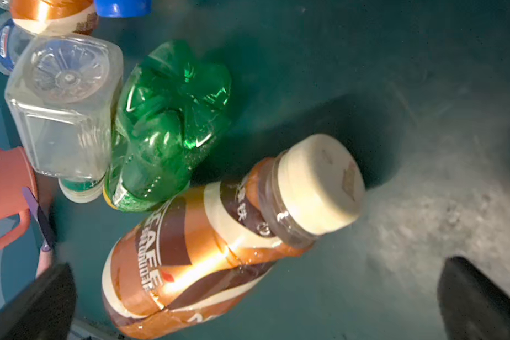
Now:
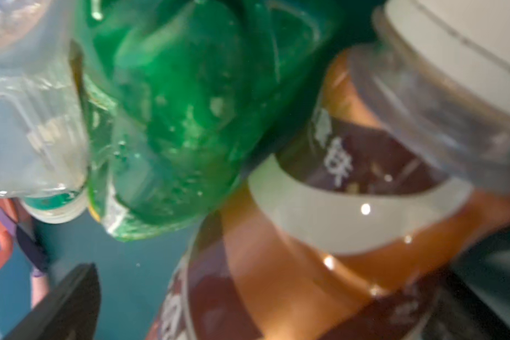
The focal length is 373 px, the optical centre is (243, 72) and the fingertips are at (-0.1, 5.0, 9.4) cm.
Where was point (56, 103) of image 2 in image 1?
[98, 125]
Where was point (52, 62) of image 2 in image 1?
[102, 109]
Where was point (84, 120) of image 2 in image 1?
[111, 138]
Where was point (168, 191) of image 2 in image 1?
[146, 185]
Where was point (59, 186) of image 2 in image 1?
[88, 175]
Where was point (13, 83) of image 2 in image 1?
[82, 117]
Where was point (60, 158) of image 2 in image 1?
[94, 157]
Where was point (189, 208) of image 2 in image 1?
[155, 195]
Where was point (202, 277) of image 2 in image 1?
[168, 228]
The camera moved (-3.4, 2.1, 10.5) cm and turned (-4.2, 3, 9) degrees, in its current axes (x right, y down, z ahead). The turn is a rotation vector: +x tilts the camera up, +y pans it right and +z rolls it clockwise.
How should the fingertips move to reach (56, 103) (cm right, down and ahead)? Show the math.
Match in image 1: (98, 125)
Lens distortion: small
Without the rotation = (98, 125) rotated by (4.2, -3, -9) degrees = (85, 122)
Shift in x = 85 - 56 = 29 px
Pixels from centre = 85 - 243 = -158 px
Depth = (focal length * move right - pixels from centre * move ahead) / shift = (373 * (-3.4) - (-158) * 10.5) / 29 = (-1268.2 - (-1659)) / 29 = 390.8 / 29 = 13.5 cm
Right of the camera = (x - centre x) * depth / focal length = (56 - 243) * 13.5 / 373 = -6.8 cm
Down from the camera = (y - centre y) * depth / focal length = (103 - 72) * 13.5 / 373 = 1.1 cm
From the fingertips = (right, down, depth) - fingertips = (-6.8, 1.1, 13.5) - (-0.1, 5.0, 9.4) = (-6.7, -3.9, 4.1) cm
Between the fingers? no
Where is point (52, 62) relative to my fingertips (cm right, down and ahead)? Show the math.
Match in image 1: (102, 109)
Lens distortion: small, but non-square pixels can throw off triangulation
Depth: about 12.2 cm
Right of the camera = (x - centre x) * depth / focal length = (52 - 243) * 12.2 / 373 = -6.2 cm
Down from the camera = (y - centre y) * depth / focal length = (62 - 72) * 12.2 / 373 = -0.3 cm
From the fingertips = (right, down, depth) - fingertips = (-6.2, -0.3, 12.2) - (-0.1, 5.0, 9.4) = (-6.1, -5.3, 2.8) cm
Between the fingers? no
